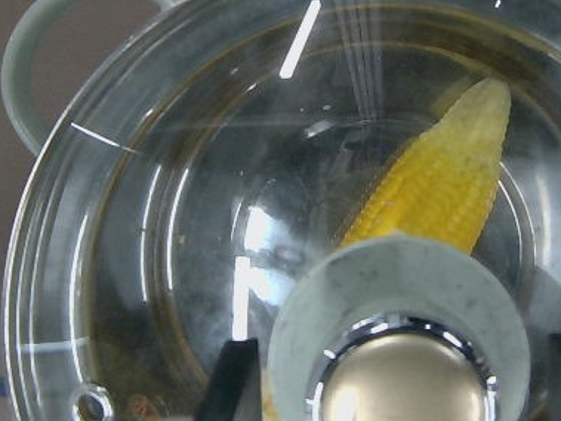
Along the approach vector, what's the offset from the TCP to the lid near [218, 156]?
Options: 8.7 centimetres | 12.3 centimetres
12.3 centimetres

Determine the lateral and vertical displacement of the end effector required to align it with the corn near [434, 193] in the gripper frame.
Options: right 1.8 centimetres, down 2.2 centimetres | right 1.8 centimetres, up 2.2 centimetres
right 1.8 centimetres, up 2.2 centimetres

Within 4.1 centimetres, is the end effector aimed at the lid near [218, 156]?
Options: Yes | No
No

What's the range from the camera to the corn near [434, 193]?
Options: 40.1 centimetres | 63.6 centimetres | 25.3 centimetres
25.3 centimetres

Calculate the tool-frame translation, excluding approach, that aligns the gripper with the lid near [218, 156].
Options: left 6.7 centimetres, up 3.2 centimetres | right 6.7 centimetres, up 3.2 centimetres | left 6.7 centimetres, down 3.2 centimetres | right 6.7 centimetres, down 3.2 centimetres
left 6.7 centimetres, up 3.2 centimetres

